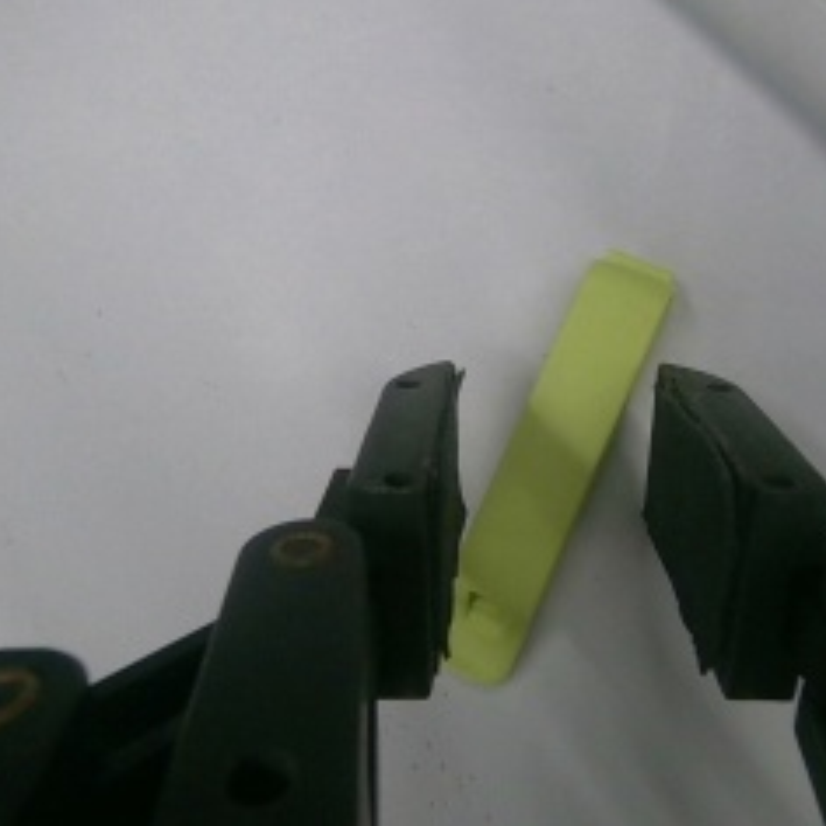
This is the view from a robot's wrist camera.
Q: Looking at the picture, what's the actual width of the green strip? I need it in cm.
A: 1.3cm
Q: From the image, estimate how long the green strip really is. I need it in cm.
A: 6.7cm
